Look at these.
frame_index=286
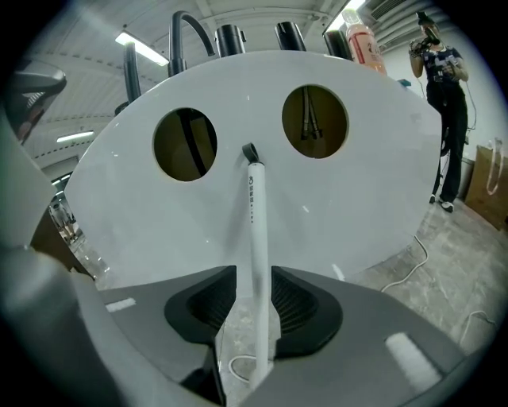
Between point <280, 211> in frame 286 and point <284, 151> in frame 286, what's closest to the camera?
point <284, 151> in frame 286

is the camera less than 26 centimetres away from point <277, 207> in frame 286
yes

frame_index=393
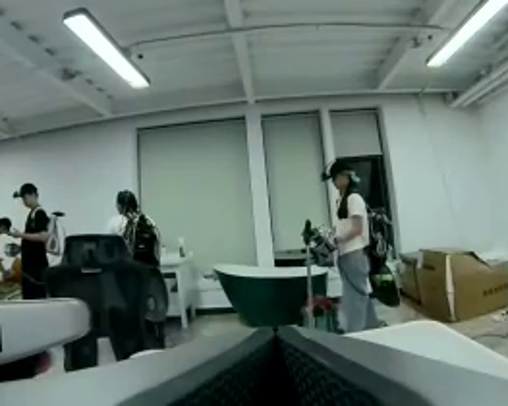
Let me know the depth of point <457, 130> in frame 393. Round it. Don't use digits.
three hundred thirty-nine centimetres

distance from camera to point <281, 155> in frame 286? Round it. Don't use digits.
fifteen centimetres

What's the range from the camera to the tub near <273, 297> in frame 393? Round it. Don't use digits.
two hundred eighty-two centimetres

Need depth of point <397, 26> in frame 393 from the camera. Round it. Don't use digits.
one hundred ninety-nine centimetres

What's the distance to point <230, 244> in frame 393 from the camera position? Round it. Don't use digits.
three hundred seventy-five centimetres

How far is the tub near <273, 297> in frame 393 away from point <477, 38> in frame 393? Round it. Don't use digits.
three hundred fifty-two centimetres

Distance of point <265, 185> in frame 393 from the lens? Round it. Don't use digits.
three hundred sixty-six centimetres

